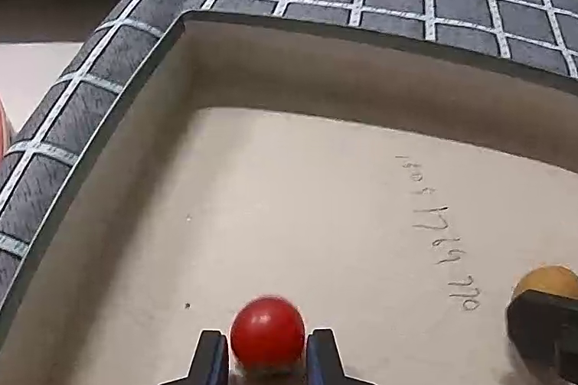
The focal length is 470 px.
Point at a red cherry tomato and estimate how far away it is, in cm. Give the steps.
Position in the image: (269, 330)
Edges: (264, 297), (270, 369)
Span in pixels = sqrt((270 - 264)^2 + (369 - 297)^2) = 72 px
Physical span ≈ 1.9 cm
Depth = focal length * physical span / span in pixels = 470 * 1.9 / 72 = 12.4 cm
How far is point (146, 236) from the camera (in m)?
0.158
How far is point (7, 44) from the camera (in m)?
1.155
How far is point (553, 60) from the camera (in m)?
0.204
